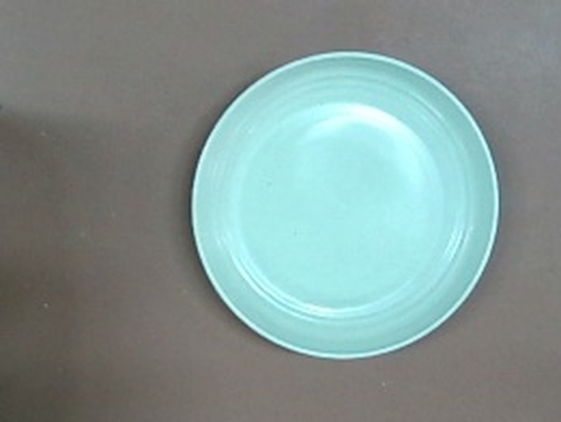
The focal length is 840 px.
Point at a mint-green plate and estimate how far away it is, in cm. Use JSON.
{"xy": [344, 181], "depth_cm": 55.3}
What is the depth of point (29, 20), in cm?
53.6
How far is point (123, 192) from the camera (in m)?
0.553
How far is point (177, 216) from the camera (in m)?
0.557
